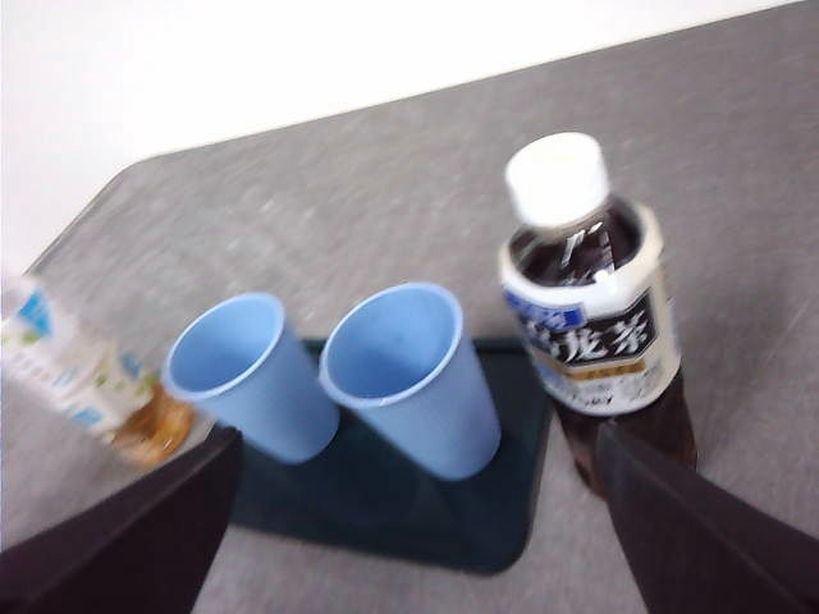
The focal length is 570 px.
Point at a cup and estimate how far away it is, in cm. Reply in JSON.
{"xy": [243, 386], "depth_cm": 34.1}
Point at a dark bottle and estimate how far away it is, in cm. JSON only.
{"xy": [581, 271], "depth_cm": 19.9}
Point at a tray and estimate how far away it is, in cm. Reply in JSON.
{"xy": [360, 498], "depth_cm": 37.6}
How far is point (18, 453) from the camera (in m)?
0.56
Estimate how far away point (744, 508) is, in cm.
8.6
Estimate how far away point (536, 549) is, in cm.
31.8
